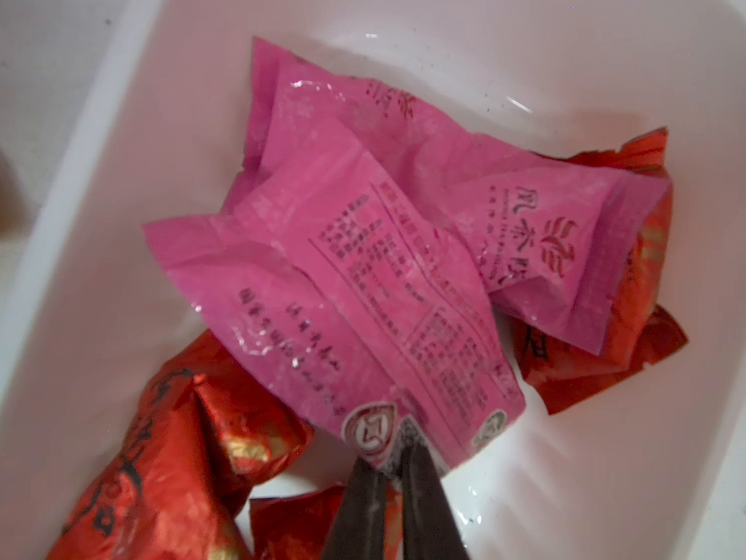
My fingers vs the red tea bag near <298, 540>: how far apart, left to right?
Left 30 mm.

How far forward is the pink tea bag near <338, 294>, measured from the fingertips along where the gripper points?
8 mm.

How should I move, left or right, to get my gripper in line with the pink tea bag near <338, 294>?
Left.

Depth to the red tea bag near <298, 540>, please.
96 mm.

